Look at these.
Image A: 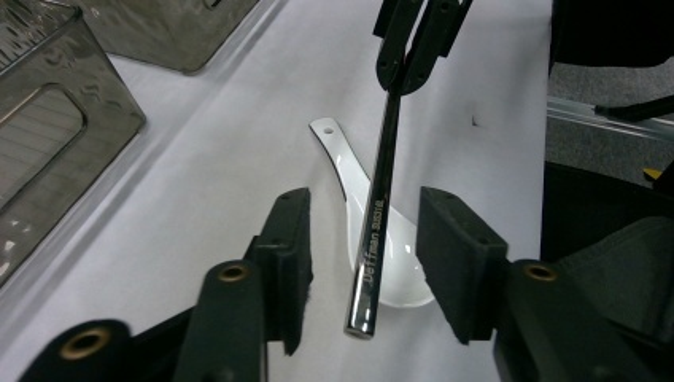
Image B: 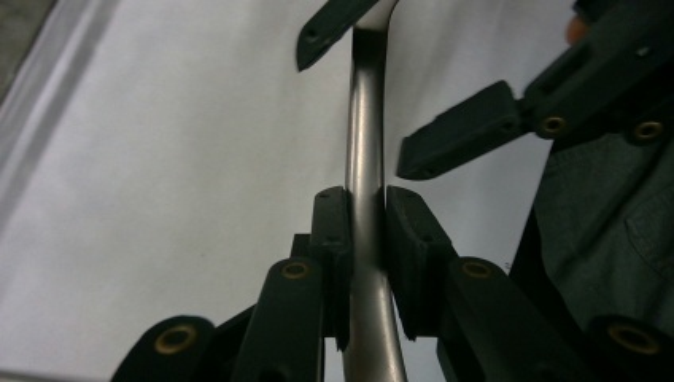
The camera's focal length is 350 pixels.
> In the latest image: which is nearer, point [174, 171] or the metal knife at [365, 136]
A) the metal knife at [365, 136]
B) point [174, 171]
A) the metal knife at [365, 136]
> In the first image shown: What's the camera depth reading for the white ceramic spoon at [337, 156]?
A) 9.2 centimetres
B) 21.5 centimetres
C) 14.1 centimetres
B) 21.5 centimetres
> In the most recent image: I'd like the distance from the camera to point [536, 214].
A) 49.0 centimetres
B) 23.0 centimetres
B) 23.0 centimetres
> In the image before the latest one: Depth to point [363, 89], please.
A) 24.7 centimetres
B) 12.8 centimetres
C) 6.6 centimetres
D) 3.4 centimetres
A) 24.7 centimetres
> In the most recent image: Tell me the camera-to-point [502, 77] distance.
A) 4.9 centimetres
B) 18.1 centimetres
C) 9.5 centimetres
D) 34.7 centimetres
B) 18.1 centimetres
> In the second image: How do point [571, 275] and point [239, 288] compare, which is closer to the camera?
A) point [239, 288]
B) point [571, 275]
A) point [239, 288]
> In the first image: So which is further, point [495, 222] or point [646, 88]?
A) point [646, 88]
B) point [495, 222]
A) point [646, 88]
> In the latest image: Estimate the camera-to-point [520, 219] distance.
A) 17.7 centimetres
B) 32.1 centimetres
A) 17.7 centimetres
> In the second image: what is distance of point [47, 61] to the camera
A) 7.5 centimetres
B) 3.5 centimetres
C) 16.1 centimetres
C) 16.1 centimetres
